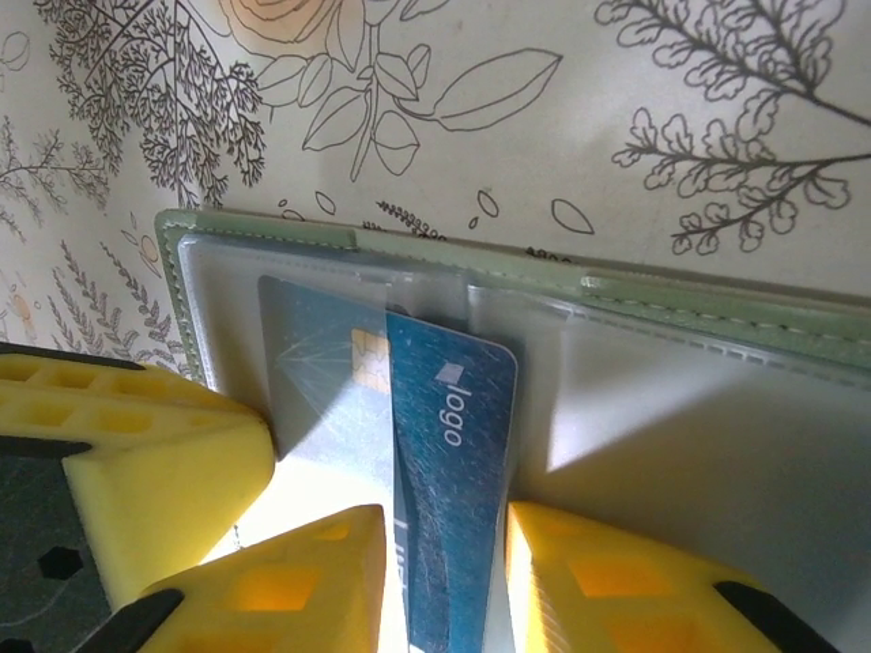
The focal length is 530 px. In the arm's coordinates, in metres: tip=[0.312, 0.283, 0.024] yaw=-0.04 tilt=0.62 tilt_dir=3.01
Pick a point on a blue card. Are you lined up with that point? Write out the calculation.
Blue card: at (449, 436)
Where the gripper would land, going straight down: (458, 515)
Error right in the image ≈ -0.002 m
Error up in the image ≈ 0.017 m
Image right, in the arm's axes = (cos(yaw), sin(yaw)) = (cos(-0.04), sin(-0.04)) = (0.999, -0.040)
Image up, in the arm's axes = (-sin(yaw), cos(yaw)) = (0.040, 0.999)
Move = error right * image right + error up * image up = -0.002 * (0.999, -0.040) + 0.017 * (0.040, 0.999) = (-0.001, 0.017) m
Target = tip + move = (0.312, 0.283) + (-0.001, 0.017) = (0.311, 0.300) m
Distance to move = sqrt((-0.001)^2 + 0.017^2) = 0.017 m
Lined up (within 0.02 m)? 0.017 < 0.02, so yes
